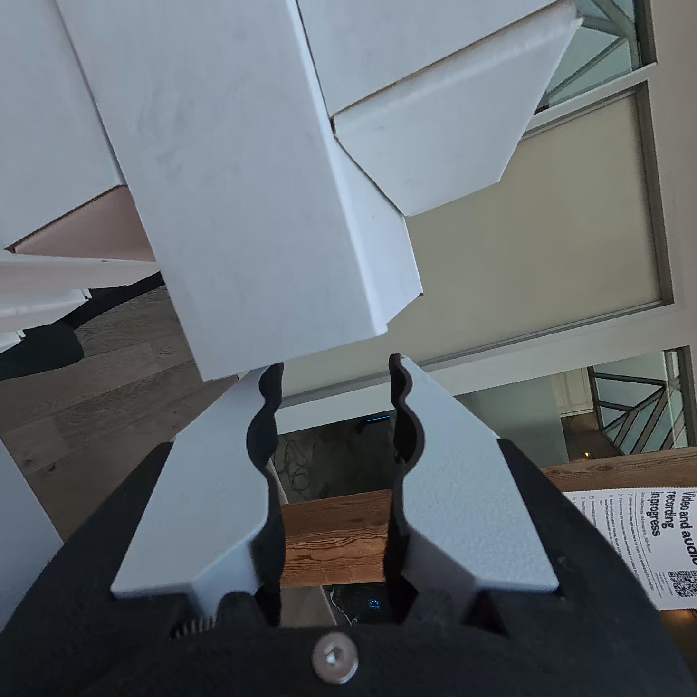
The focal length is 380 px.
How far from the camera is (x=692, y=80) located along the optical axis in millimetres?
1661

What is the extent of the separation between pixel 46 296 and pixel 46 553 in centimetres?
59.9

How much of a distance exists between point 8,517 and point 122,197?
0.762 m

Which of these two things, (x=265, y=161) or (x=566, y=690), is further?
(x=265, y=161)

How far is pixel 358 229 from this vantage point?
0.294 feet

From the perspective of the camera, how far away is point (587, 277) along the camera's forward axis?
1.948m

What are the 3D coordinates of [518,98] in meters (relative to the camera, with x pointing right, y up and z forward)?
(0.042, 0.061, 0.104)

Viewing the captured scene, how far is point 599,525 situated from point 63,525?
1660 mm

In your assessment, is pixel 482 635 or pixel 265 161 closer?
pixel 482 635

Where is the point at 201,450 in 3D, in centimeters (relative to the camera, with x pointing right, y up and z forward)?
(-3.4, -2.4, 8.7)

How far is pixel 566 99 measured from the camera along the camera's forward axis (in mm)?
1836

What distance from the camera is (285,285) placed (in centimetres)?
9.2

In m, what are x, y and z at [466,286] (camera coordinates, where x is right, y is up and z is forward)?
(0.623, 0.312, 2.094)

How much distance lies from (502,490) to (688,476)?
0.972m

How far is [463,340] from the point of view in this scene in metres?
2.155

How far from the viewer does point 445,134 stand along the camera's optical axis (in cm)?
11.3

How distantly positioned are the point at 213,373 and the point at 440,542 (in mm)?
70

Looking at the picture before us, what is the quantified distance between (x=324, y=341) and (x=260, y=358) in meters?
0.018

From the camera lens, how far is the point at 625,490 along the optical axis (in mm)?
709

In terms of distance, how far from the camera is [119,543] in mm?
65
